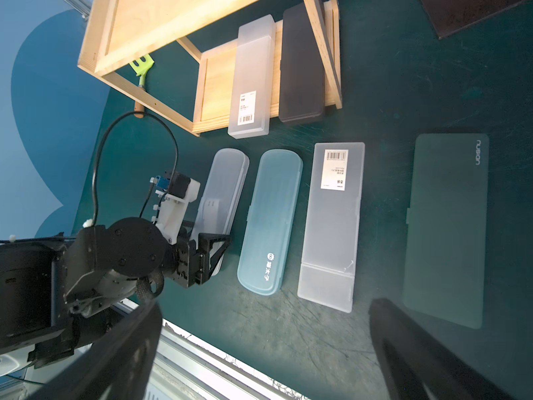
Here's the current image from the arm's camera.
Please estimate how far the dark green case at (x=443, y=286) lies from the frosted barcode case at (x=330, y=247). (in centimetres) Best guess: 12.5 cm.
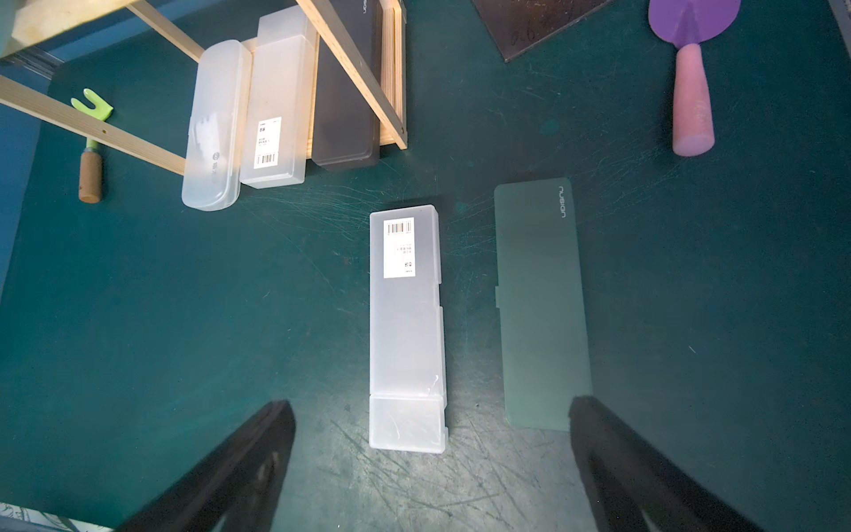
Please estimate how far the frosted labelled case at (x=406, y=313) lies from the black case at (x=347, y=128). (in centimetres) Best guess: 19.1 cm.
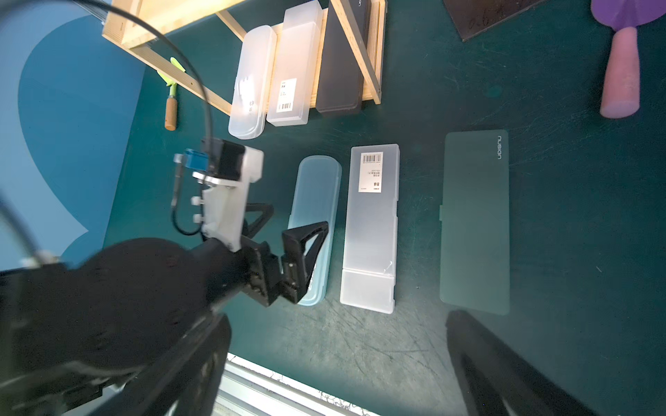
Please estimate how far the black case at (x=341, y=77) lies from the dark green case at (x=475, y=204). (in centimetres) Best guess: 25.6 cm.
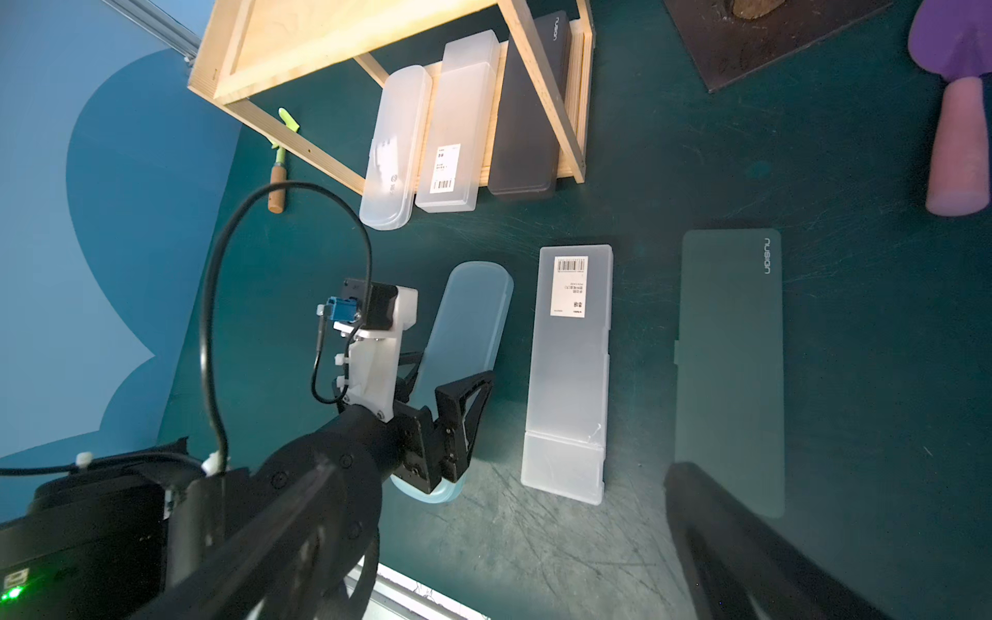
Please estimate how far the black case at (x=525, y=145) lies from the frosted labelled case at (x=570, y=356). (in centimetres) Best guess: 20.9 cm.
